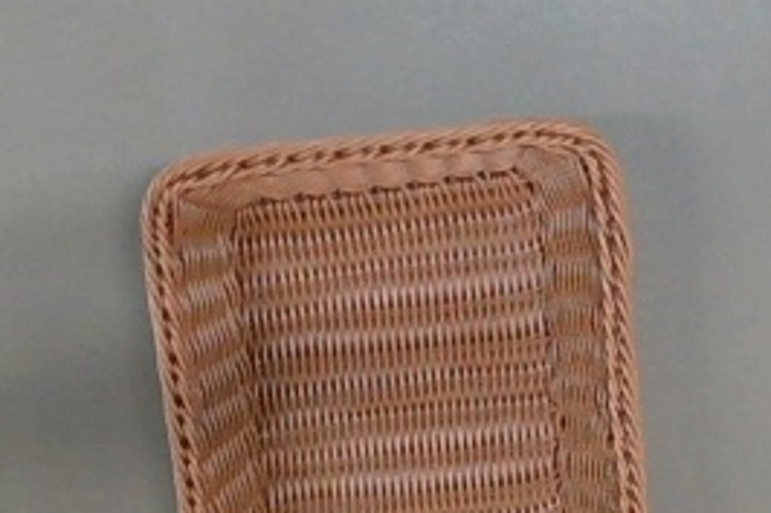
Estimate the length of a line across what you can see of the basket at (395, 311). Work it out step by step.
Physical size ~ 24.4 cm
Edges: (174, 470), (639, 425)
Size in the image = sqrt((639 - 174)**2 + (470 - 425)**2) = 467 px
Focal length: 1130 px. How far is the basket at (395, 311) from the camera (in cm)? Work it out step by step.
Distance from the camera = focal length * physical size / size in the image = 1130 * 24.4 / 467 = 59.0 cm
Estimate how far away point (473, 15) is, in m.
0.608
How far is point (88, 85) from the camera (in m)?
0.613
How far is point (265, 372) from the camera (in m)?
0.634
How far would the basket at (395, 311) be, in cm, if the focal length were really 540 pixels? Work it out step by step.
Distance from the camera = focal length * physical size / size in the image = 540 * 24.4 / 467 = 28.2 cm
